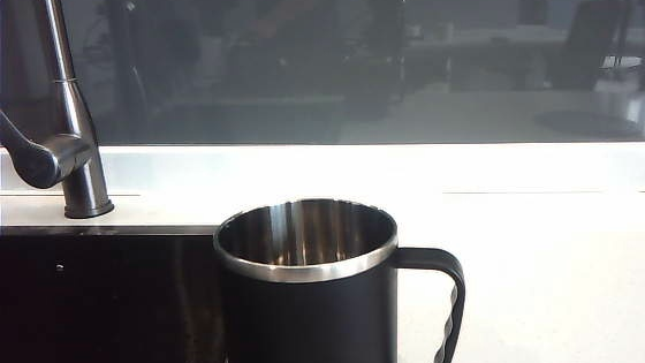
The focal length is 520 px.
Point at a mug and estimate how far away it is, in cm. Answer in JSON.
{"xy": [310, 319], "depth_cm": 21.1}
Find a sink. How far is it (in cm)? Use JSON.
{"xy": [104, 319], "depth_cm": 40.8}
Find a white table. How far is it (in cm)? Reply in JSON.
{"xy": [576, 319], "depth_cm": 36.9}
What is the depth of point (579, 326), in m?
0.362
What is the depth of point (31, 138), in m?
0.502
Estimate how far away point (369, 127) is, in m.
0.618
